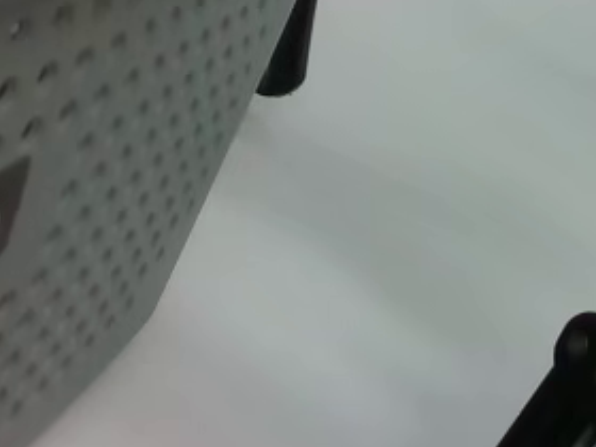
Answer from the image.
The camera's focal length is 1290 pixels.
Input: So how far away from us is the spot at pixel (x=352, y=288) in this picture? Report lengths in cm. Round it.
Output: about 44 centimeters
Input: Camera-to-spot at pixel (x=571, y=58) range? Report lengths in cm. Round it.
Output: about 72 centimeters
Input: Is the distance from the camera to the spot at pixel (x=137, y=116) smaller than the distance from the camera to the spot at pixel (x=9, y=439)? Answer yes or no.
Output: yes
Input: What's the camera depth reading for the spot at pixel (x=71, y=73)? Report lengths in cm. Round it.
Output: about 21 centimeters
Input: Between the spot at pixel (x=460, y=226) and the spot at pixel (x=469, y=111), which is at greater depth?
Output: the spot at pixel (x=469, y=111)
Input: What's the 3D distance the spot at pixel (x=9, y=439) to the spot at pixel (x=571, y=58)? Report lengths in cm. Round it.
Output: about 50 centimeters
